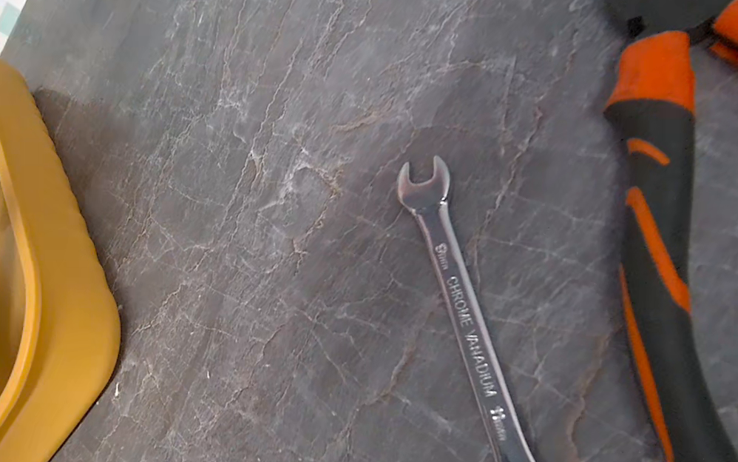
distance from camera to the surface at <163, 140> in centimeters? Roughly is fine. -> 30 cm
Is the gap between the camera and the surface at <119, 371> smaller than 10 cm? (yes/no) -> No
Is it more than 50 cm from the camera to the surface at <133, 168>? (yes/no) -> No
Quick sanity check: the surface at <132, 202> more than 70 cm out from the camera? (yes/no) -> No
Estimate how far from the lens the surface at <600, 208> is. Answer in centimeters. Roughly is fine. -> 19 cm
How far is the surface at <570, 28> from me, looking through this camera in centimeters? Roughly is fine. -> 21 cm
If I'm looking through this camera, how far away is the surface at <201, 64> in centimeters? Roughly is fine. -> 30 cm
